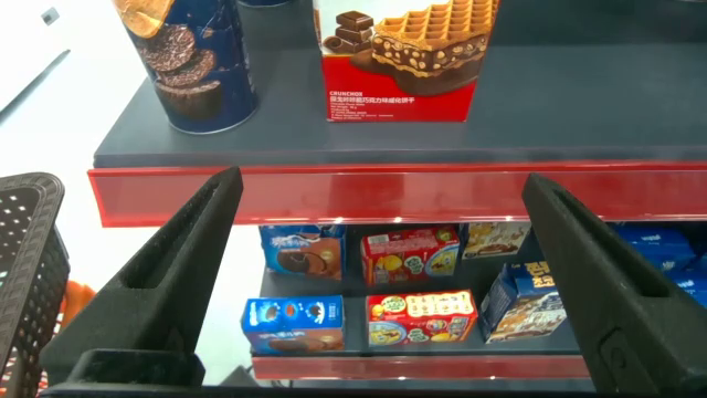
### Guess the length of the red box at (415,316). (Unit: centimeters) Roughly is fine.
15 cm.

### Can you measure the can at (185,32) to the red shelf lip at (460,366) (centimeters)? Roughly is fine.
56 cm.

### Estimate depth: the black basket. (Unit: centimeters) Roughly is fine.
26 cm.

